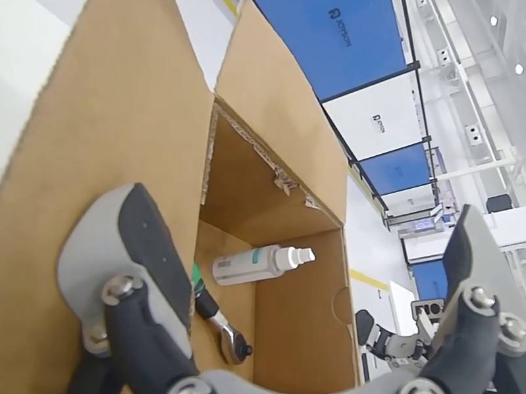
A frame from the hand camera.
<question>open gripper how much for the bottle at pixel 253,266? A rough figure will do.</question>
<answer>4 cm</answer>
